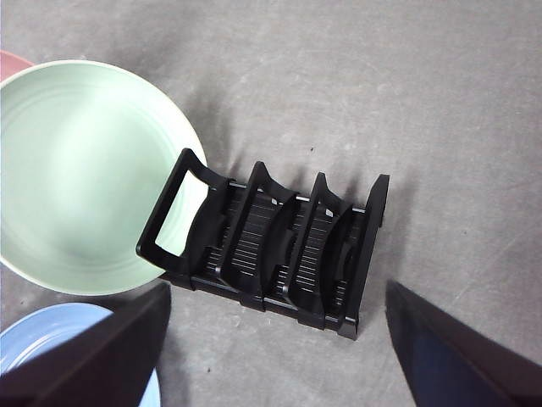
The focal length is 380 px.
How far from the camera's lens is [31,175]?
314mm

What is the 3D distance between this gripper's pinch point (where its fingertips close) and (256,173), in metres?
0.21

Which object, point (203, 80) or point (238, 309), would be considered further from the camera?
point (203, 80)

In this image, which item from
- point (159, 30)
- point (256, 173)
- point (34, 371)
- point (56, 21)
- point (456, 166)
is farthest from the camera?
point (56, 21)

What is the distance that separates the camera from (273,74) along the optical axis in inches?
18.44

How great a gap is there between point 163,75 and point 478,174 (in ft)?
1.27

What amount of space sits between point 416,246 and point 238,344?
182mm

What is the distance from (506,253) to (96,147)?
374mm

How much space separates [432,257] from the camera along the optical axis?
1.116 ft

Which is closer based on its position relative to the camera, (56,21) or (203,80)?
(203,80)

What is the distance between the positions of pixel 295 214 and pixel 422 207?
0.394 feet

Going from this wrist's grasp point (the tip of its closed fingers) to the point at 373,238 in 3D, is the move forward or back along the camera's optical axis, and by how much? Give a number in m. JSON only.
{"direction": "forward", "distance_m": 0.155}

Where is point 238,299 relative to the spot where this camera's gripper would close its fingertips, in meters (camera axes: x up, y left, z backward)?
(-0.059, 0.037, -0.225)

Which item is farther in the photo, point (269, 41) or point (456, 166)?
point (269, 41)

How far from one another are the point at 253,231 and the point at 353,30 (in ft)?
0.95

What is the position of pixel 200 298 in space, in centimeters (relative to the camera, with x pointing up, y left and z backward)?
(-9.1, 7.3, -36.2)

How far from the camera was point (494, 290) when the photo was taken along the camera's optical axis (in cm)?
32.0

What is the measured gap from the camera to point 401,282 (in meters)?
0.34

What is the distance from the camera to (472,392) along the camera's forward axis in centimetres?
7.6

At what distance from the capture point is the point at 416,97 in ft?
1.37

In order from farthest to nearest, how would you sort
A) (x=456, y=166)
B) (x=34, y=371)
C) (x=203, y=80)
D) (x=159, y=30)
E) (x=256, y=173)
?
1. (x=159, y=30)
2. (x=203, y=80)
3. (x=456, y=166)
4. (x=256, y=173)
5. (x=34, y=371)

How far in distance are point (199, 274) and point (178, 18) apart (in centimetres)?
38.0

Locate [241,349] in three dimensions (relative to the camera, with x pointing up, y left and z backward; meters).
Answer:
(-0.129, 0.032, -0.335)

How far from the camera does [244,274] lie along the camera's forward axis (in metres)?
0.33

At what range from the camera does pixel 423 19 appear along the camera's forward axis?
46.6 cm

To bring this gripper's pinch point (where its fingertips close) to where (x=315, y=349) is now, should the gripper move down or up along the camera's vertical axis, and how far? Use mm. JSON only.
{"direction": "down", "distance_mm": 95}

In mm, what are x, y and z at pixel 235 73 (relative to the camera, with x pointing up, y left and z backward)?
(162, 54, -480)
